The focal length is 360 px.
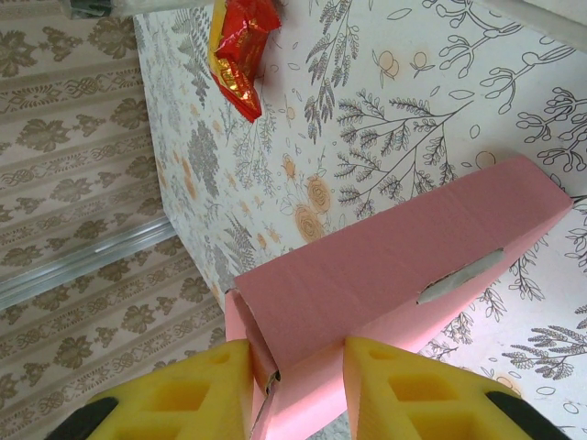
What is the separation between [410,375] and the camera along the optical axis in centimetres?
7.1

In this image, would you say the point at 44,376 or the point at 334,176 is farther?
the point at 44,376

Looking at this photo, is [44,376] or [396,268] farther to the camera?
[44,376]

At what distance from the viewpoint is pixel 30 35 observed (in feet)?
1.44

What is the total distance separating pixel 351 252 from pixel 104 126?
24.55 inches

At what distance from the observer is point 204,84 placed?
14.57 inches

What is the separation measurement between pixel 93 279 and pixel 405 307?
87.9 centimetres

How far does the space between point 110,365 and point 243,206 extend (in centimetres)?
54.9

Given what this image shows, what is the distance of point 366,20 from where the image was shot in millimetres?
179

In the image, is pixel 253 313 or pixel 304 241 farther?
pixel 304 241

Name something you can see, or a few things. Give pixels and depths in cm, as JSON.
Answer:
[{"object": "box", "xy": [385, 266], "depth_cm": 10.3}]

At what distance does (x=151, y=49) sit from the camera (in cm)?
46.1

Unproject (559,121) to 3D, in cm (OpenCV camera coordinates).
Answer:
(9.6, -3.6, 12.9)

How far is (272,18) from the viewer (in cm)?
20.9

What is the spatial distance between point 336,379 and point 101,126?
2.054 ft

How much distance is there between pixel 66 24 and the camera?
0.45 m

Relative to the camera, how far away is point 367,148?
0.707ft

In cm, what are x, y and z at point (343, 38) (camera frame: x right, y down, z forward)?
(2.6, -9.9, 19.6)
